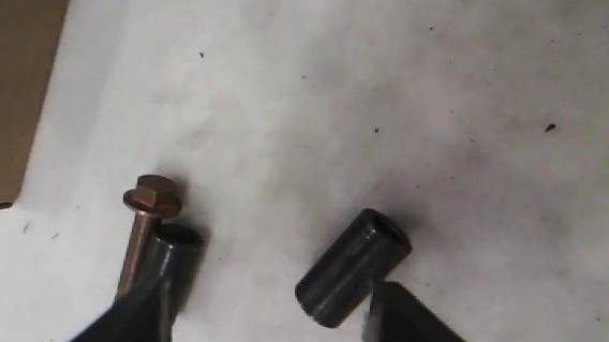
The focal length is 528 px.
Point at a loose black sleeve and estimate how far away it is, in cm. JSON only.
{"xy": [355, 268], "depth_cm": 14.8}
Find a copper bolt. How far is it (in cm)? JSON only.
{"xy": [142, 223], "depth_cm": 18.0}
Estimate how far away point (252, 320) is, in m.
0.183
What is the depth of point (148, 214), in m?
0.177
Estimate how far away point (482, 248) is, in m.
0.147
